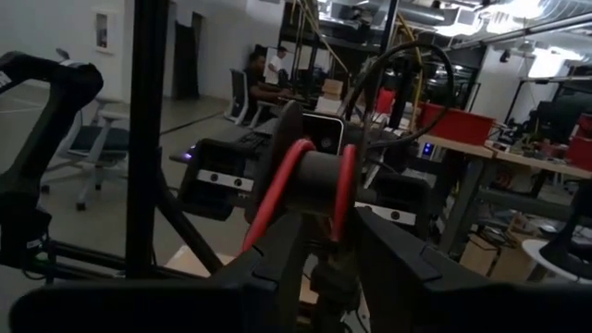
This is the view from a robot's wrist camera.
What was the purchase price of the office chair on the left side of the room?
The photo cannot show that.
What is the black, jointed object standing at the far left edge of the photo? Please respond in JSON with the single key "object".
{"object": "robot arm"}
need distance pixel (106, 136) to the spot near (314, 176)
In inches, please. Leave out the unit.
97.3
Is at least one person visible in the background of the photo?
Yes, there are people visible in the background.
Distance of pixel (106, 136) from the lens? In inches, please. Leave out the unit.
84.7
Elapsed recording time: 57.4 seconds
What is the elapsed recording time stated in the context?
The elapsed recording time is 57.4 seconds.
